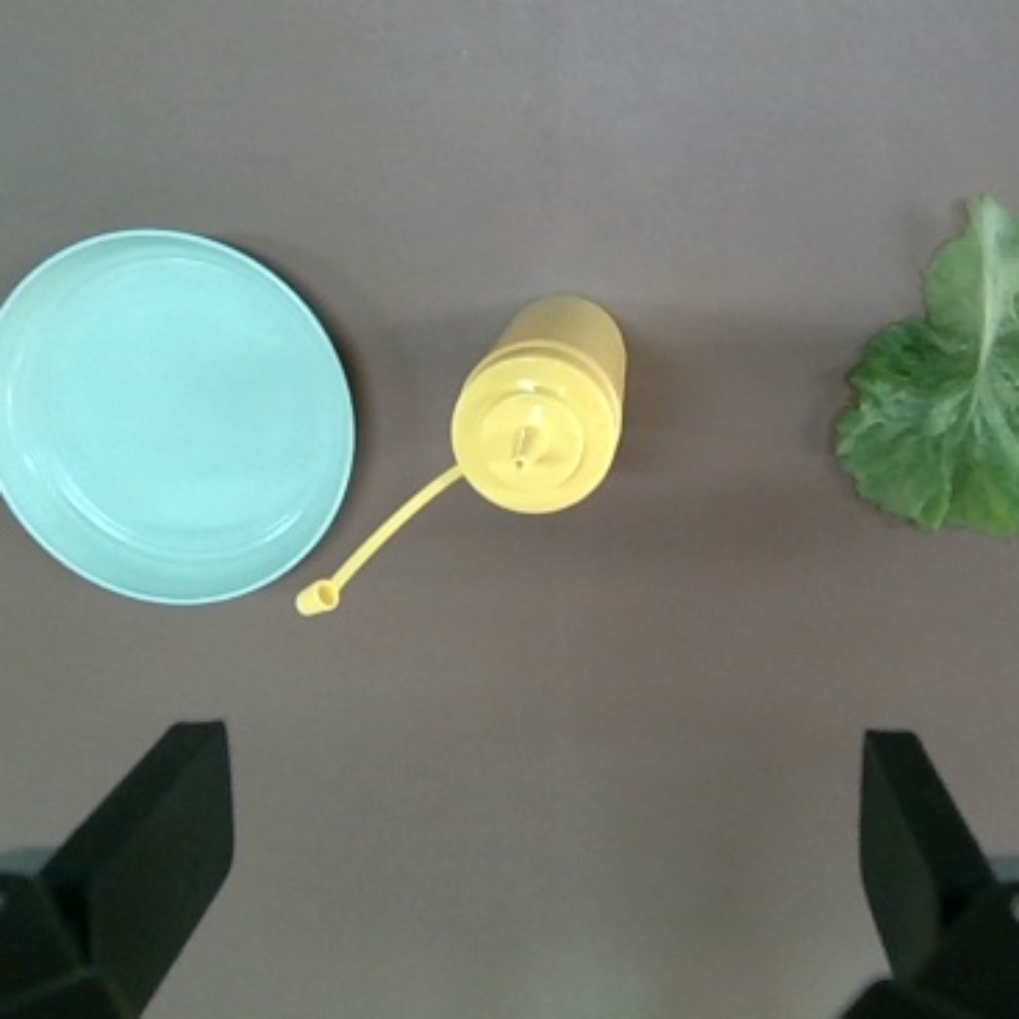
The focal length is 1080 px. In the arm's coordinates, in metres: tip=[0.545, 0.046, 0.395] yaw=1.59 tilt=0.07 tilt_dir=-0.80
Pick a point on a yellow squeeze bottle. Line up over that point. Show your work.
Yellow squeeze bottle: at (540, 412)
Where the gripper would land: (642, 349)
Offset right in the picture ≈ -0.031 m
Offset up in the picture ≈ 0.005 m (measured parallel to the ground, though from here the point appears below the landing spot)
Picture right, in the arm's axes = (cos(yaw), sin(yaw)) = (cos(1.59), sin(1.59)) = (-0.019, 1.000)
Picture up, in the arm's axes = (-sin(yaw), cos(yaw)) = (-1.000, -0.019)
Move = offset right × picture right + offset up × picture up = -0.031 × (-0.019, 1.000) + 0.005 × (-1.000, -0.019) = (-0.004, -0.031) m
New position = tip + move = (0.545, 0.046) + (-0.004, -0.031) = (0.541, 0.015) m
Distance to move = √((-0.004)² + (-0.031)²) = 0.031 m
Already lined up (within 0.02 m)? 0.031 ≥ 0.02, so no
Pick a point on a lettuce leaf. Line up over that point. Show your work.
Lettuce leaf: at (950, 426)
Where the gripper would land: (642, 349)
Offset right in the picture ≈ 0.156 m
Offset up in the picture ≈ -0.037 m
Picture right, in the arm's axes = (cos(yaw), sin(yaw)) = (cos(1.59), sin(1.59)) = (-0.019, 1.000)
Picture up, in the arm's axes = (-sin(yaw), cos(yaw)) = (-1.000, -0.019)
Move = offset right × picture right + offset up × picture up = 0.156 × (-0.019, 1.000) + (-0.037) × (-1.000, -0.019) = (0.034, 0.157) m
New position = tip + move = (0.545, 0.046) + (0.034, 0.157) = (0.579, 0.203) m
Distance to move = √(0.034² + 0.157²) = 0.161 m
Already lined up (within 0.02 m)? 0.161 ≥ 0.02, so no
